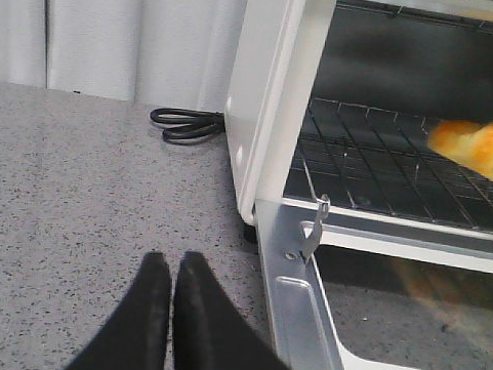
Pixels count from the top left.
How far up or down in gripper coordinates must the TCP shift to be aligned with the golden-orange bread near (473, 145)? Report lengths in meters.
You'd move 0.048 m down.
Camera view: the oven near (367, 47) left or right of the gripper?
It's right for the oven near (367, 47).
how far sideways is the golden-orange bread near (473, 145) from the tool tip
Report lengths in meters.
Close to 0.203 m right.
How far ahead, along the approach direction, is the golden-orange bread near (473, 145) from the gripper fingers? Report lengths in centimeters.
Still 22.1 cm.
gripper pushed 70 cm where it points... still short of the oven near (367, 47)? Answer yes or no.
no
